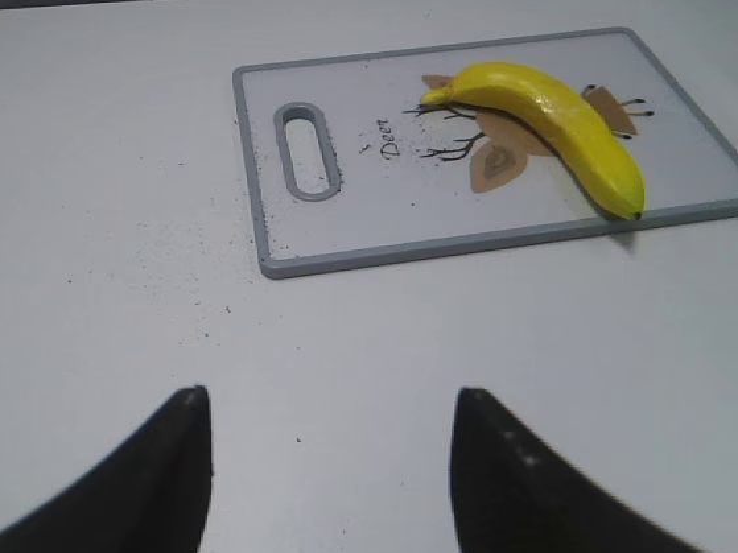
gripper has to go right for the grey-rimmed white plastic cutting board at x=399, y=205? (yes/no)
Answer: yes
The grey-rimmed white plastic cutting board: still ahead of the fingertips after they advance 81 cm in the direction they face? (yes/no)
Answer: no
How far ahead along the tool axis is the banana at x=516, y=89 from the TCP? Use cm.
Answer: Roughly 40.7 cm ahead of the tips.
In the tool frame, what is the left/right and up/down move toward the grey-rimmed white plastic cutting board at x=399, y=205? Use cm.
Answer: The alignment correction needed for the grey-rimmed white plastic cutting board at x=399, y=205 in the gripper's own frame is 5.2 cm to the right and 4.8 cm down.
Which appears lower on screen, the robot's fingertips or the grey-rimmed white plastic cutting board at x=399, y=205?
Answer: In the picture, the robot's fingertips appear lower than the grey-rimmed white plastic cutting board at x=399, y=205.
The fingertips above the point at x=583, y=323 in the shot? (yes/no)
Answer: No.
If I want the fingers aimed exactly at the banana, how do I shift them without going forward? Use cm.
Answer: The offset is 14.4 cm to the right and 2.5 cm up.
